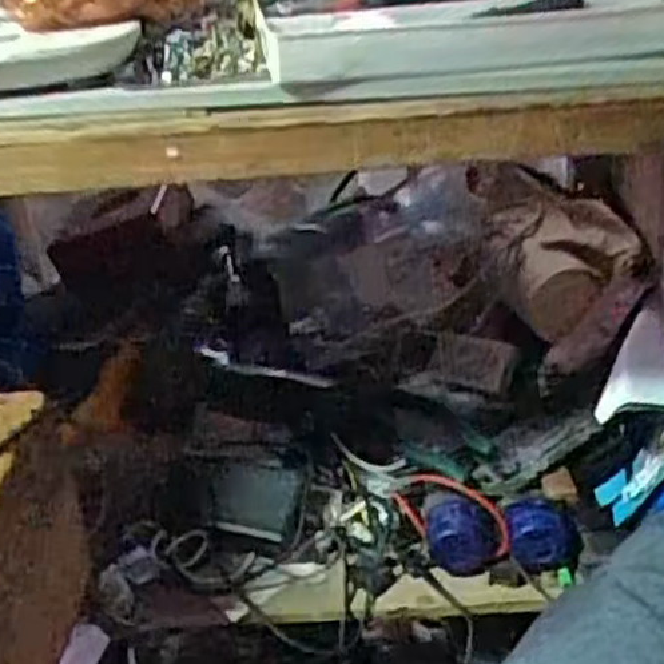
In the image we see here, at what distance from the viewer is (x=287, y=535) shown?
82.3cm

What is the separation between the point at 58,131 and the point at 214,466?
0.369m

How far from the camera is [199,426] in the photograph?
858mm

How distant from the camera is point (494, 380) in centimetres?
85.4

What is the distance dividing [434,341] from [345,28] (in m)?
0.386

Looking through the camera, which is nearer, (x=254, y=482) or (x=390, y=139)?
(x=390, y=139)

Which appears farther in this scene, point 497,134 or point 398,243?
point 398,243

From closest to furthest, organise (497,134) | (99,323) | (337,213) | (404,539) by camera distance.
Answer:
(497,134)
(404,539)
(99,323)
(337,213)

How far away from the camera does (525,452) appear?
0.803 meters

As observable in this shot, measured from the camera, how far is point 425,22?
0.572 metres

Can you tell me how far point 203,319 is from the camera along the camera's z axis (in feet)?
3.093

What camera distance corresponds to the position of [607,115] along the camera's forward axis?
541mm

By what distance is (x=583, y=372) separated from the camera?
32.75 inches

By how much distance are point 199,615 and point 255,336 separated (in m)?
0.268

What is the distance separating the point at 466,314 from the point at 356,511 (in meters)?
0.192

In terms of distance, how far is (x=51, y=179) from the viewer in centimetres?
55.2

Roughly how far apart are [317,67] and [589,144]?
5.96 inches

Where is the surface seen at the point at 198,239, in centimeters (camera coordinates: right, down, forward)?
(-13.2, -9.1, 101.2)

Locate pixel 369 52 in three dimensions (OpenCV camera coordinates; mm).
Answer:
(20, -151, 551)

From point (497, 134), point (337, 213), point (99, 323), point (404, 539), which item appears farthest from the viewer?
point (337, 213)

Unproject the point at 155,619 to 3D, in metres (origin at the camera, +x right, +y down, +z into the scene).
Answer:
(-0.133, 0.217, 0.779)

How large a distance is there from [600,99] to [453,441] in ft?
1.165

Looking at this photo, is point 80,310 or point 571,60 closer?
point 571,60
